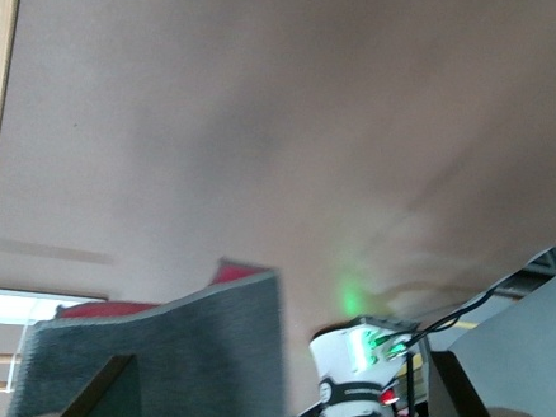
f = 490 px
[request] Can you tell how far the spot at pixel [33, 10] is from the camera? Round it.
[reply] approx. 0.44 metres
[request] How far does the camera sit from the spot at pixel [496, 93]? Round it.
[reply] approx. 0.54 metres
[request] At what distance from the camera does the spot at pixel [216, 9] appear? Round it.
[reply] approx. 0.44 metres
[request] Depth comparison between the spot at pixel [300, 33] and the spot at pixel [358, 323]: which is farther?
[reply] the spot at pixel [358, 323]
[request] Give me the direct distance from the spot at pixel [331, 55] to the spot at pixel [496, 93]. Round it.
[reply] approx. 0.21 metres
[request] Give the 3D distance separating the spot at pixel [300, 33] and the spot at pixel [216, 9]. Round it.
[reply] approx. 0.08 metres
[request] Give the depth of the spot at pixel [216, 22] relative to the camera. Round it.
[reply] approx. 0.45 metres
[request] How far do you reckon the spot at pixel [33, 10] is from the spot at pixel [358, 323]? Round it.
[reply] approx. 0.82 metres
